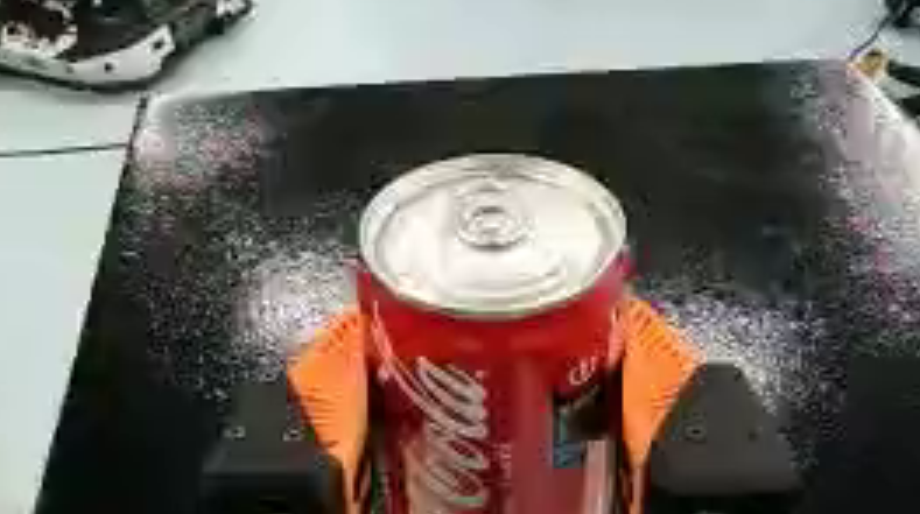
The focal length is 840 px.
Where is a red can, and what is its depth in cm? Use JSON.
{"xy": [491, 442], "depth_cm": 16.7}
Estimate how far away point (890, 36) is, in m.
2.519
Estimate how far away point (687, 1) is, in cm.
267.6
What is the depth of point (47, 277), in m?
1.498
